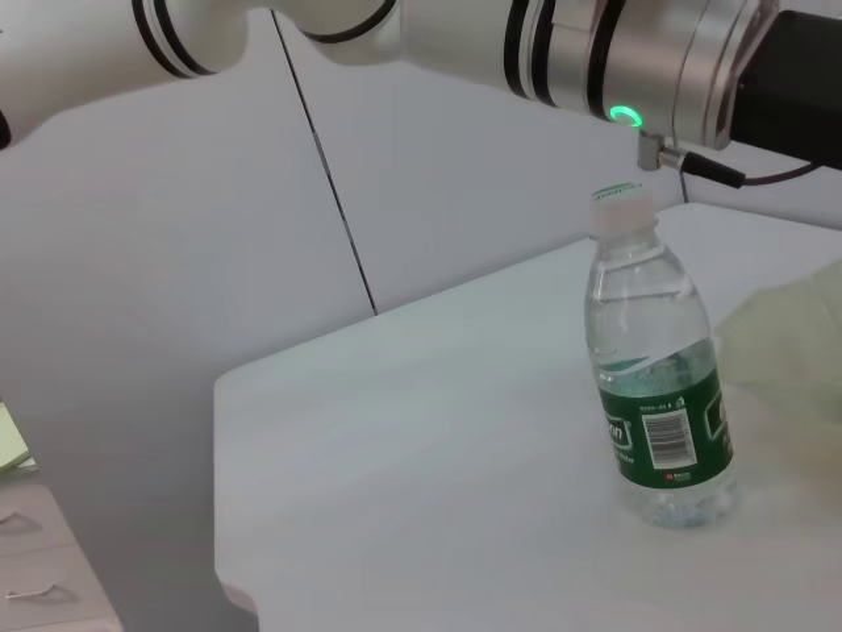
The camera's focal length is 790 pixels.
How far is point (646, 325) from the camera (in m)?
0.39
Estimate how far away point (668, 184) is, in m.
0.97
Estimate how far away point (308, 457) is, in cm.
62.5
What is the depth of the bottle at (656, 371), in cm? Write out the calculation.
Real size ≈ 18.1 cm
Edge pixels: (616, 186), (690, 527)
Apparent size = √((690 - 616)² + (527 - 186)²) = 349 px
Distance from the camera = focal length · real size / apparent size = 790 · 18.1 / 349 = 41.0 cm
